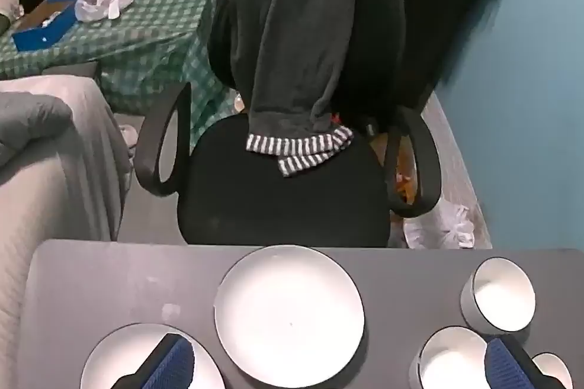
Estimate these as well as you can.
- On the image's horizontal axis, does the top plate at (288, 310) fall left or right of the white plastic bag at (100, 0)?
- right
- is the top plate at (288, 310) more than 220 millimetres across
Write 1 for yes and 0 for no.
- 0
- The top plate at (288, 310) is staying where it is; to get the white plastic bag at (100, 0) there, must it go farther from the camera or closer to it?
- closer
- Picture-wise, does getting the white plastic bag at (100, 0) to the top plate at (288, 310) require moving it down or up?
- down
